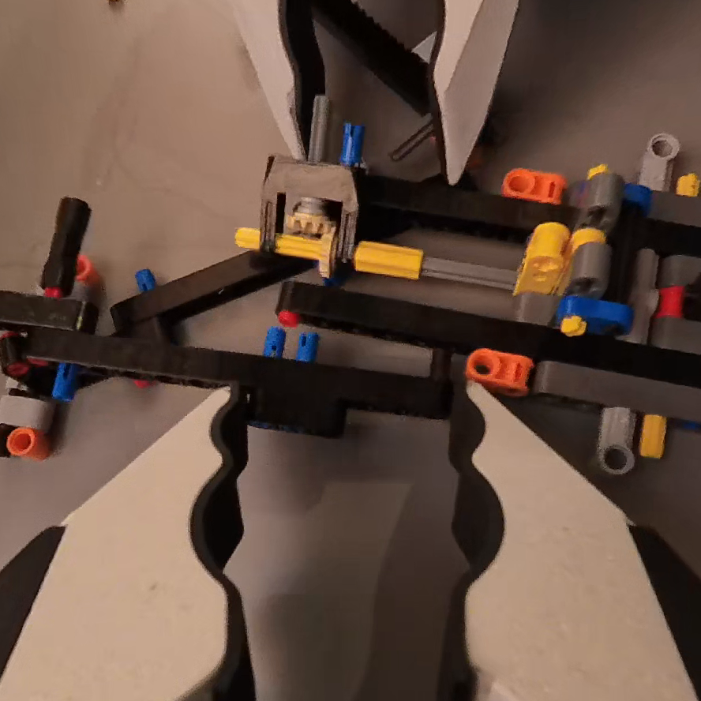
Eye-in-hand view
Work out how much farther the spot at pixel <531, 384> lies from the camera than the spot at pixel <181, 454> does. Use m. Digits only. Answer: 0.045
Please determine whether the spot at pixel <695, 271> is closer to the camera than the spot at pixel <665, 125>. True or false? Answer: true
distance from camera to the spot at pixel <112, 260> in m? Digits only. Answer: 0.190
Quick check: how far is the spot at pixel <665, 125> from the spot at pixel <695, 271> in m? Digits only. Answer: 0.048
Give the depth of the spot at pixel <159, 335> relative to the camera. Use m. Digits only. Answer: 0.170
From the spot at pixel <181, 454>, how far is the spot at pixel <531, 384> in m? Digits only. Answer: 0.085
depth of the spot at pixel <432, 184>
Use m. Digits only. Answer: 0.167
